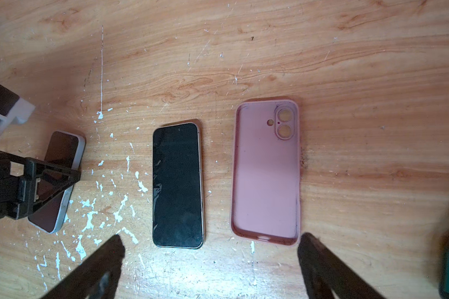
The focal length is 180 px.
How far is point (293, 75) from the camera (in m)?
0.226
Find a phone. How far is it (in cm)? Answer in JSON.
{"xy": [178, 223], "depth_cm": 22.8}
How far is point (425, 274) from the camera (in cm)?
16.0
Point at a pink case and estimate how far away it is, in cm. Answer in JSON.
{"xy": [265, 211], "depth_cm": 20.6}
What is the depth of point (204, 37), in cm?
27.6
